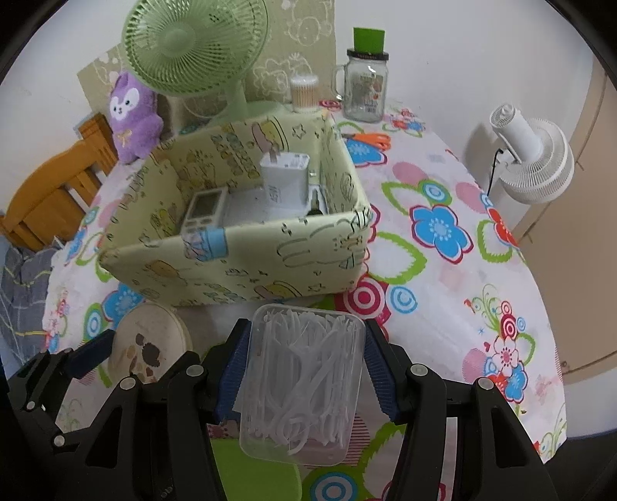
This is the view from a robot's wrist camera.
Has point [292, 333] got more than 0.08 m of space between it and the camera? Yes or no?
Yes
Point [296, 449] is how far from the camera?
0.091 m
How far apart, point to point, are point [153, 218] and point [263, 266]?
0.141 m
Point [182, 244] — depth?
0.123 m
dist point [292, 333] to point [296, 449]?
0.062 m
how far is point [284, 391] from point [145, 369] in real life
0.099 m
